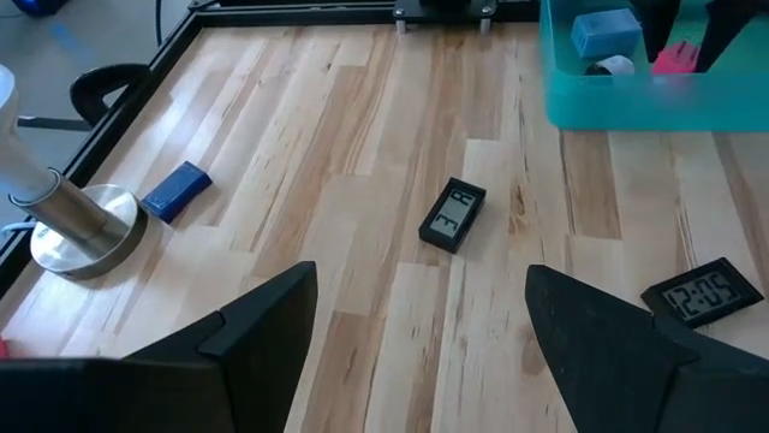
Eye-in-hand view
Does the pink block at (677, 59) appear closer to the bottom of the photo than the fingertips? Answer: nope
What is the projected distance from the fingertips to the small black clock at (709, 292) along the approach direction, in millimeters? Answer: 137 millimeters
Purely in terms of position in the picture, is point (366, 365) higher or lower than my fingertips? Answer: lower
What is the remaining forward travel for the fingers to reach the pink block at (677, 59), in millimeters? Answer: 300 millimeters
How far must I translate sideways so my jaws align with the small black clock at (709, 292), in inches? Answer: 8.4 inches to the right
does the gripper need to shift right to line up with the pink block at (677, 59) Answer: yep
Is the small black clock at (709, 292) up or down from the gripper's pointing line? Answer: down
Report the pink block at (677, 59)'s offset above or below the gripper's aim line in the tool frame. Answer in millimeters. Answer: 74 millimeters up
